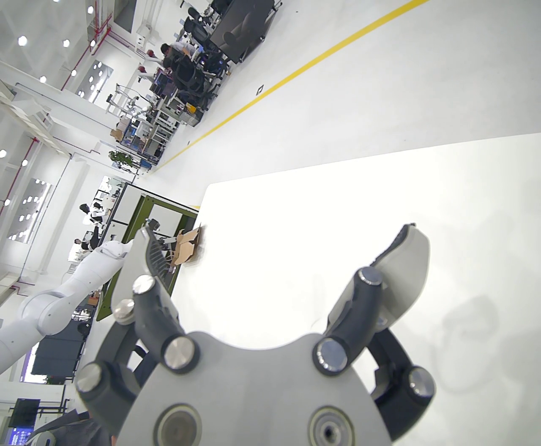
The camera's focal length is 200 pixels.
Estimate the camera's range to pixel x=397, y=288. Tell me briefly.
Roughly 73 millimetres.
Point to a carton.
x=188, y=249
